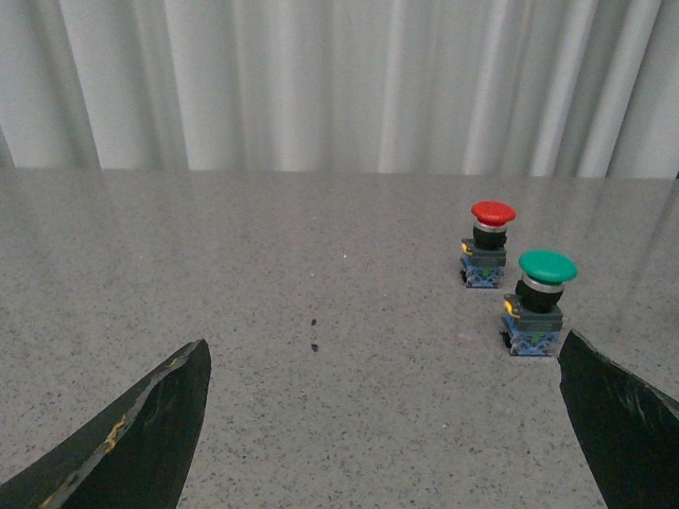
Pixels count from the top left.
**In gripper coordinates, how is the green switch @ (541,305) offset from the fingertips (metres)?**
right: 0.137 m / down: 0.110 m / forward: 0.168 m

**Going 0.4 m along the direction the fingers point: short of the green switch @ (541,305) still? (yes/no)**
no

